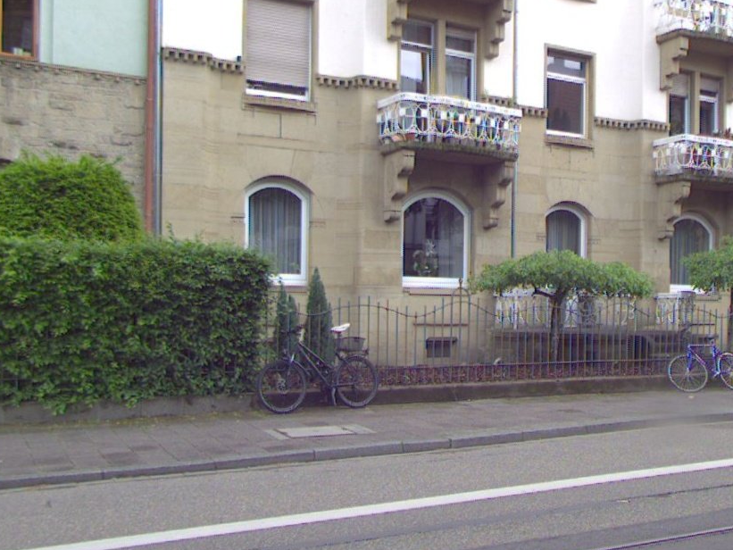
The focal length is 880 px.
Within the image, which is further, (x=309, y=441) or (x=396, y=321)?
(x=396, y=321)

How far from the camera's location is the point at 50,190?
1131 cm

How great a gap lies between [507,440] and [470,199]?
423 inches

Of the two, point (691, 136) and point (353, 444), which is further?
point (691, 136)

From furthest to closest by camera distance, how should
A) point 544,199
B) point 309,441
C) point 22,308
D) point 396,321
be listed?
point 544,199
point 396,321
point 22,308
point 309,441

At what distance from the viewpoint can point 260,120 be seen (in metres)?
17.8

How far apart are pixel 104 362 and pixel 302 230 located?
322 inches

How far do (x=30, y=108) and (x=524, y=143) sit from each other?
1066 cm

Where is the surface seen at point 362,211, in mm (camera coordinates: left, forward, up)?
(42, 18275, 1260)

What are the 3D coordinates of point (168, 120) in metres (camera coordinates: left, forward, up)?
(3.64, 16.71, 2.75)

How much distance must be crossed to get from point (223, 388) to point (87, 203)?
113 inches

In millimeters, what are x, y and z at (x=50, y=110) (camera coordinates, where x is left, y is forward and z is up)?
(5494, 15988, 2758)

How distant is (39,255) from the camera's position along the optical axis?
33.4 feet

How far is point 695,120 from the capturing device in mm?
23471

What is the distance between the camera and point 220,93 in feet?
57.2

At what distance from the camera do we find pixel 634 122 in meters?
21.8

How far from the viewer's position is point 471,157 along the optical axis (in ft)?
63.3

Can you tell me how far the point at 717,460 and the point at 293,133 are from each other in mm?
11915

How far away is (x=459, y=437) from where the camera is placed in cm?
955

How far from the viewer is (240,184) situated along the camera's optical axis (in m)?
17.8

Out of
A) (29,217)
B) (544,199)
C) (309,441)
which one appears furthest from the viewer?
(544,199)

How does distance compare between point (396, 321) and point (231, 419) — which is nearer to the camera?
point (231, 419)

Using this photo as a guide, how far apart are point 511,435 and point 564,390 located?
3.57 meters
